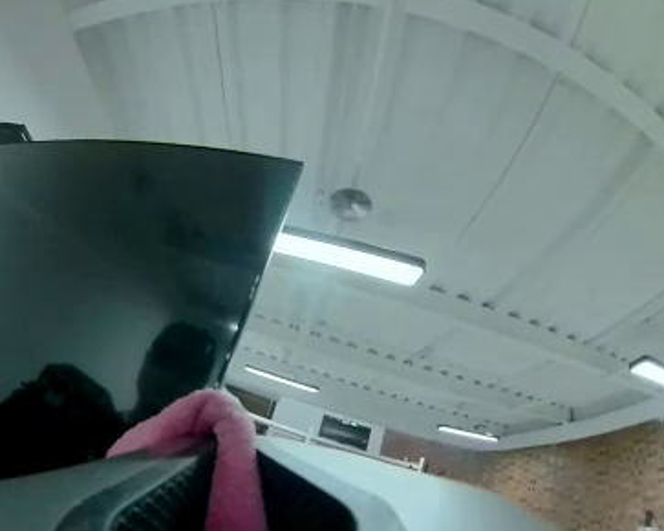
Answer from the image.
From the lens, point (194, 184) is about 0.18 m away.
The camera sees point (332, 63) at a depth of 1.10 m.
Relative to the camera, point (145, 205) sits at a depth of 0.17 m.
